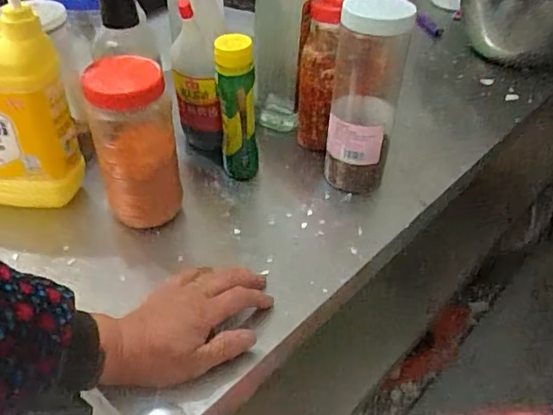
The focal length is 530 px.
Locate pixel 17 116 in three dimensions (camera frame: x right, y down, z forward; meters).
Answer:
(-0.246, -0.087, 0.499)

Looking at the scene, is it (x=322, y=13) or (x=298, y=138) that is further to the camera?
(x=298, y=138)

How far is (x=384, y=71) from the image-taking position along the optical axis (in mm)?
573

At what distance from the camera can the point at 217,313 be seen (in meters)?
0.436

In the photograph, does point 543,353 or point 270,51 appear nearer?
point 270,51

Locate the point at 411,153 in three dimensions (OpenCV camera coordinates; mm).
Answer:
(179, -72, 703)

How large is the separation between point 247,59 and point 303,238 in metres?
0.196

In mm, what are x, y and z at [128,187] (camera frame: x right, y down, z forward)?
(-147, -20, 526)

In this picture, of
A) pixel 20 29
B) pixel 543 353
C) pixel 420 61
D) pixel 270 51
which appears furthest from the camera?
pixel 543 353

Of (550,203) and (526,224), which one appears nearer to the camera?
(526,224)

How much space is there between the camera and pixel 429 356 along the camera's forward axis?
44.62 inches

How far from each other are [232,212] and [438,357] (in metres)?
0.737

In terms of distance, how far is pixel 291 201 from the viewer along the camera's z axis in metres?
0.601

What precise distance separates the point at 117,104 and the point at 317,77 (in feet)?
0.823

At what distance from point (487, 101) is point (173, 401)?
1.968ft

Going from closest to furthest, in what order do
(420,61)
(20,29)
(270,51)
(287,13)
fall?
(20,29), (287,13), (270,51), (420,61)

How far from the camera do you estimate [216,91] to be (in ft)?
1.958

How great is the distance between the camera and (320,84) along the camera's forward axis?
619 mm

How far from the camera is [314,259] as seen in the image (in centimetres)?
53.4

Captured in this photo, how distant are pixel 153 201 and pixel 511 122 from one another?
0.479 metres

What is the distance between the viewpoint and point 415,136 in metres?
0.729

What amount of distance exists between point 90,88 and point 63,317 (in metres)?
0.208

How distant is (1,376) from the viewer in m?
0.313
